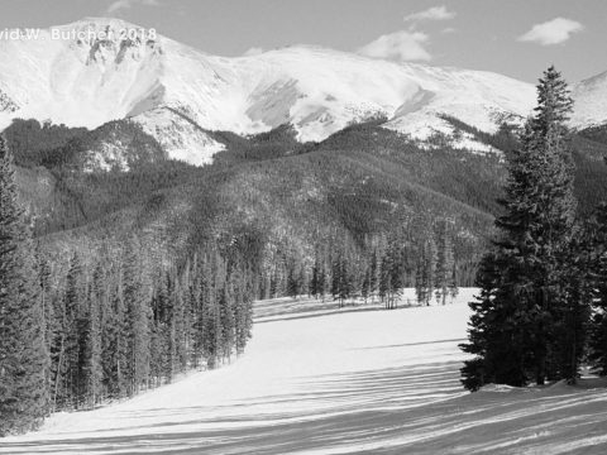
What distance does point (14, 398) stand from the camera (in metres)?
30.1

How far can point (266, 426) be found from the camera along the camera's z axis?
26432 mm

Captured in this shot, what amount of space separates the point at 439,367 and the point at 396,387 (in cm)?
1334

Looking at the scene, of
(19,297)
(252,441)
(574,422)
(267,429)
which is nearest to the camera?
(574,422)

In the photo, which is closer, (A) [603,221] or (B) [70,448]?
(B) [70,448]

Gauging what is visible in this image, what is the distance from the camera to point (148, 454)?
2008 cm

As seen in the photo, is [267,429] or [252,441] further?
[267,429]

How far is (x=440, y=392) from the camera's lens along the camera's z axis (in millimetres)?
41760

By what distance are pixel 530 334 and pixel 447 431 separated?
13248 millimetres

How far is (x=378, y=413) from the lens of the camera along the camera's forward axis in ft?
79.4

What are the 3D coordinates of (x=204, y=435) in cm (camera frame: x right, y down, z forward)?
(-388, 812, 2496)

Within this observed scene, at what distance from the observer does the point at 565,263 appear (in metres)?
28.1

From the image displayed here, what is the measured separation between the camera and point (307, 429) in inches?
872

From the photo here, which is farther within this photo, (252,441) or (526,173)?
(526,173)

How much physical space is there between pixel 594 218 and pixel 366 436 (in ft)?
67.7

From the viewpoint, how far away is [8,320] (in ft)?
99.1

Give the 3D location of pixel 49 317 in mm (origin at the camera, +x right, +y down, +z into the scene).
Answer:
(-24600, 8768, 61548)

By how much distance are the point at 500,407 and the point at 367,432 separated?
12.8 feet

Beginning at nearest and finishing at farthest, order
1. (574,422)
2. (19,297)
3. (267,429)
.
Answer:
(574,422), (267,429), (19,297)

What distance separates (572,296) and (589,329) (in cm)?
242

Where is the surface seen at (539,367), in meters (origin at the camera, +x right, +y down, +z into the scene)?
(10.29, 6.10, 28.44)

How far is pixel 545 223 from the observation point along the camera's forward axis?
2867 cm

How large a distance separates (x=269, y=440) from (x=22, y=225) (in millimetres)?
17767
